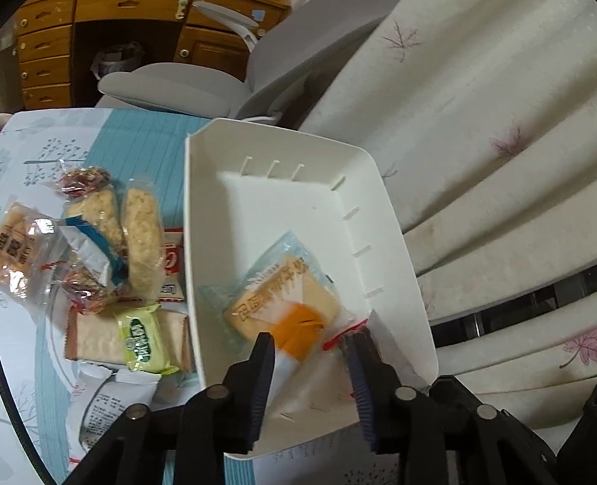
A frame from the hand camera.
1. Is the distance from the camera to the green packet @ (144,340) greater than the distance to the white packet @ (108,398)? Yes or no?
Yes
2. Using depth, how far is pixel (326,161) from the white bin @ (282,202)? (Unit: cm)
8.4cm
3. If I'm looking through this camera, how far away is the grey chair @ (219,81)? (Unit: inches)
29.2in
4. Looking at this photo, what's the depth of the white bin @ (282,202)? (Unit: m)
0.374m
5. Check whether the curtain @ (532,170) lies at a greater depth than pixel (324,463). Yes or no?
No
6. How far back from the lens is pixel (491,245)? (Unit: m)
0.235m
